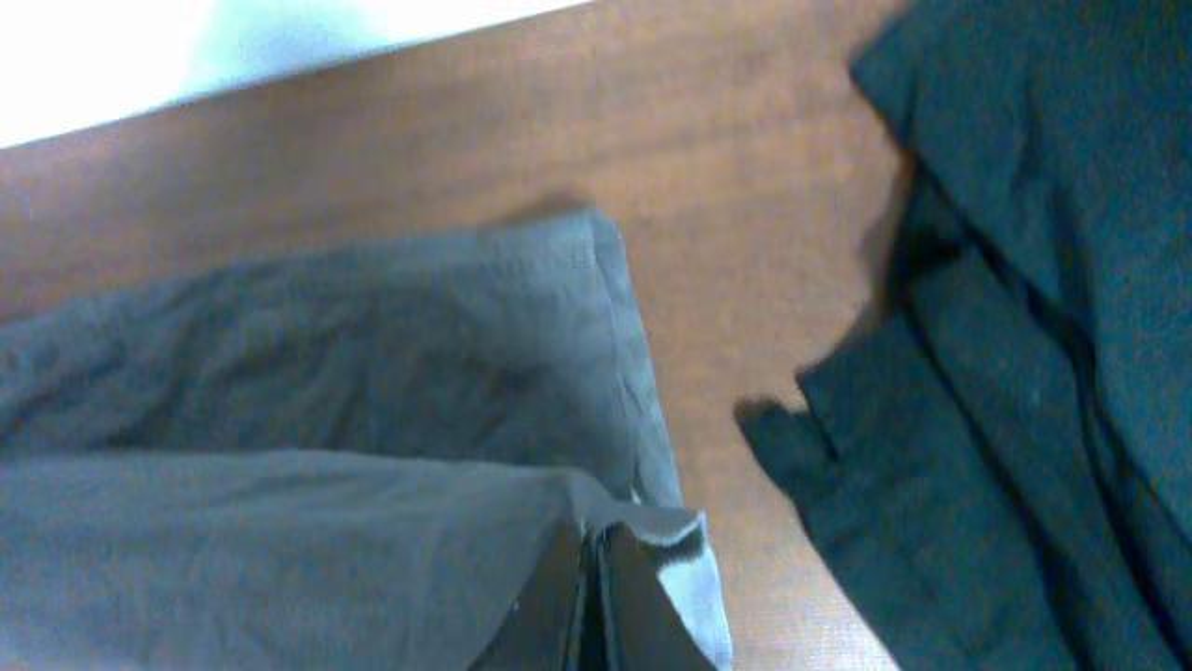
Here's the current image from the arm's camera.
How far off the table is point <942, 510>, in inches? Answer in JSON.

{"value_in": 0.6}

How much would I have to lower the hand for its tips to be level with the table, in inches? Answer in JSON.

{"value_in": 9.0}

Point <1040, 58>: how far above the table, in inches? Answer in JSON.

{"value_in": 1.0}

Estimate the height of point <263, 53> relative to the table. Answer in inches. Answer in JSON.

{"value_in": 1.0}

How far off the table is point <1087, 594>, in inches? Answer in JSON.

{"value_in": 0.8}

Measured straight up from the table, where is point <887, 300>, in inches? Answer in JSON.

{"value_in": 0.0}

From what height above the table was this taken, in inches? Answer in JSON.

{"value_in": 12.9}

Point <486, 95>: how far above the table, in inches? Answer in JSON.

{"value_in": 0.0}

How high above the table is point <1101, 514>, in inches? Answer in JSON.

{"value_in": 0.8}

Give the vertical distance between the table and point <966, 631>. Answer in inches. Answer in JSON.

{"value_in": 0.7}

